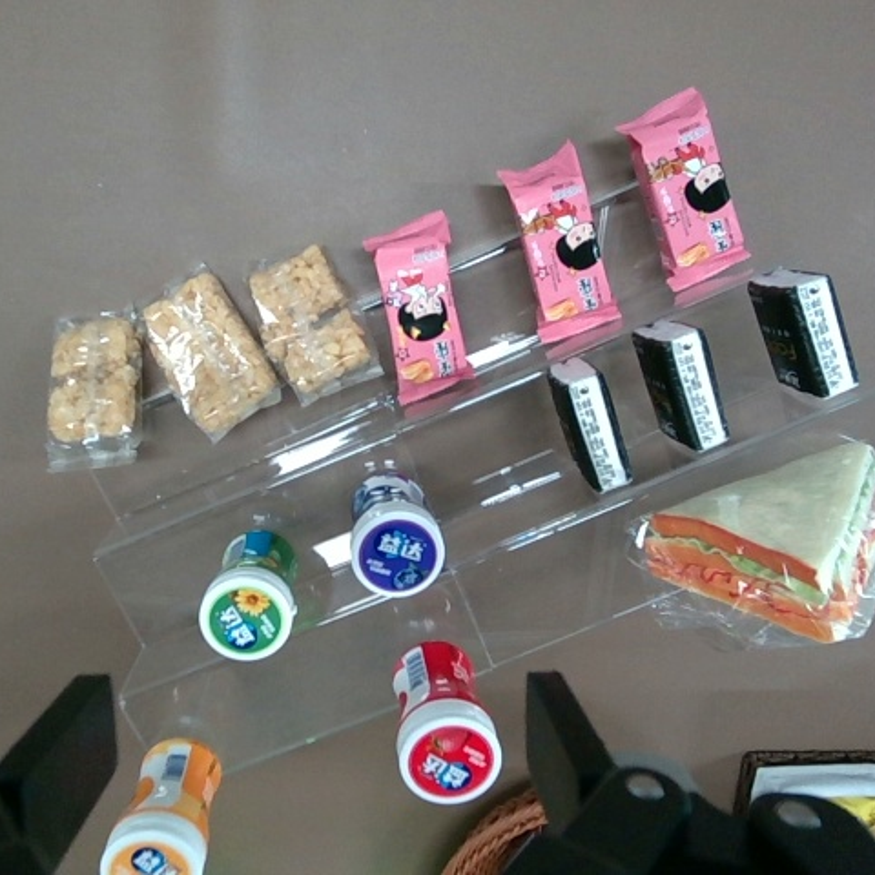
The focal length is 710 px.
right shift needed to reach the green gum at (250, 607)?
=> No.
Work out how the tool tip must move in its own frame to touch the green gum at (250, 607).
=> Left: 62 mm, down: 77 mm and forward: 246 mm.
